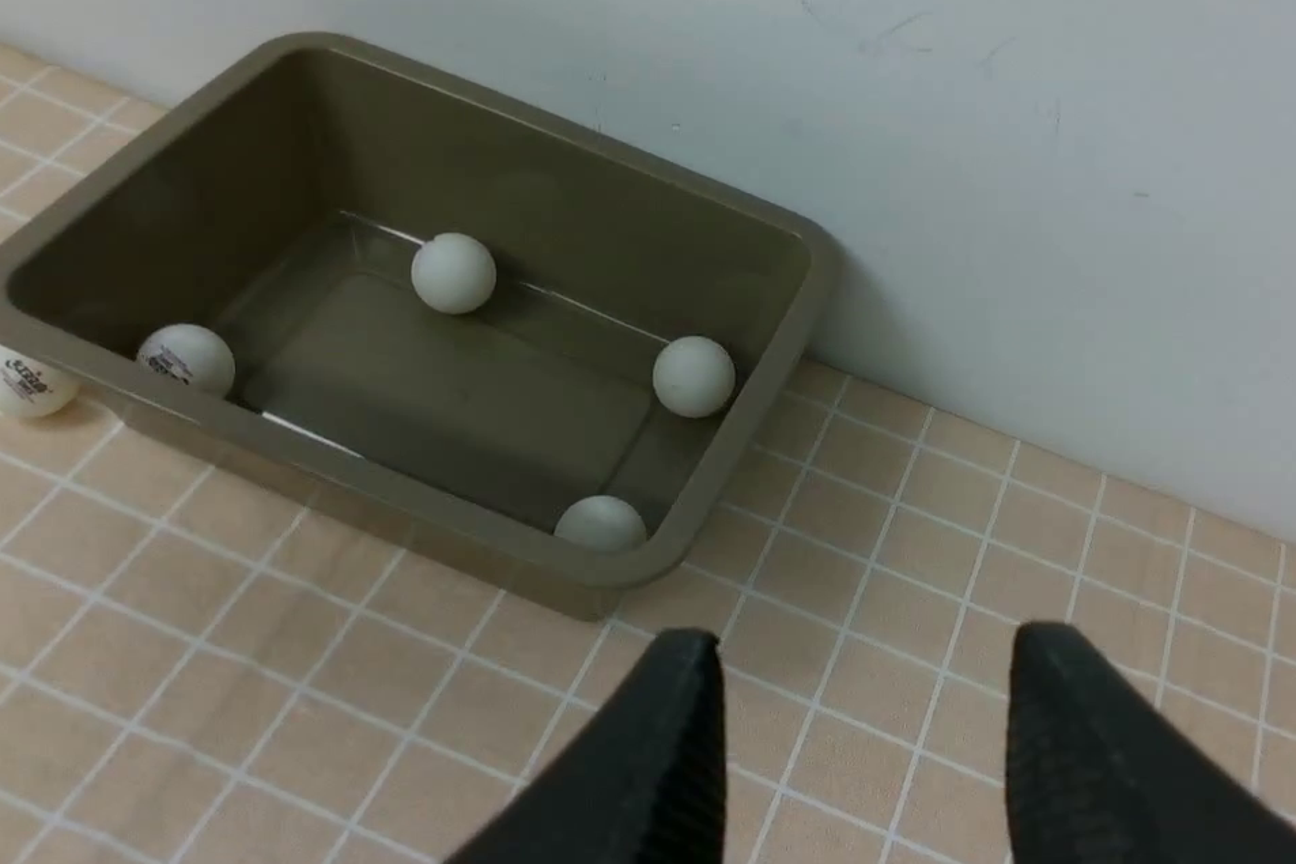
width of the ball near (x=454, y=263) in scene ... 0.040 m.
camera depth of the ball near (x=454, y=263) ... 0.611 m.
